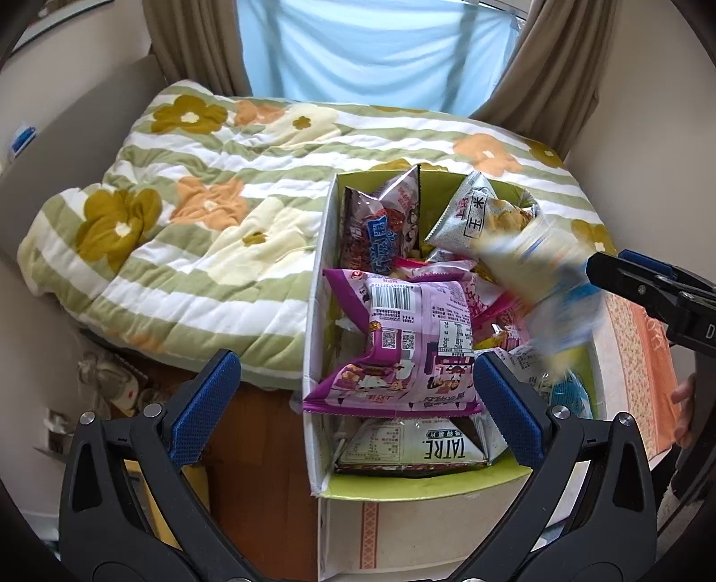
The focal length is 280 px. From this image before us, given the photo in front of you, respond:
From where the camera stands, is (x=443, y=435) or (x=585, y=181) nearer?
(x=443, y=435)

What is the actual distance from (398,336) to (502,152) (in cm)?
117.2

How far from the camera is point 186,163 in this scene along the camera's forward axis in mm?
729

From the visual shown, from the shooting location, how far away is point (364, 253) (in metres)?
0.28

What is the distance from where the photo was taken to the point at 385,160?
916 millimetres

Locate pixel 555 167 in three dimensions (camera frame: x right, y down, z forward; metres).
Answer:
(0.967, -0.527, 1.019)

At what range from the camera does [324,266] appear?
252 millimetres

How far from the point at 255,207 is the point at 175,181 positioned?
11.51 inches

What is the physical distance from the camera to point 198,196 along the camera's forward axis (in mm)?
726

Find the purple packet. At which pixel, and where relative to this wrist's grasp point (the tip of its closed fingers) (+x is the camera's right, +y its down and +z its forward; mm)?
(405, 340), offset (32, 9, 49)

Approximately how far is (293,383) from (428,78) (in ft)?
4.71

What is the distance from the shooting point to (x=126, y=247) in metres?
0.56

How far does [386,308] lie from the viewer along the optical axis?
0.616ft

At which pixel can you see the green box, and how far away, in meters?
(420,490), 0.154 meters

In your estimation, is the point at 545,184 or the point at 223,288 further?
the point at 545,184

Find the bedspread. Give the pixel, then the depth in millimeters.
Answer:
(201,215), 691 millimeters

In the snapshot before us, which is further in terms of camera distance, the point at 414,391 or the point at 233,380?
the point at 414,391

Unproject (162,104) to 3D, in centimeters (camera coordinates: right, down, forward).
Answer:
(-82.2, -72.1, 77.0)

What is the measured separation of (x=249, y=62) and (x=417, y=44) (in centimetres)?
82.1

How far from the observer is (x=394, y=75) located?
110.1 centimetres
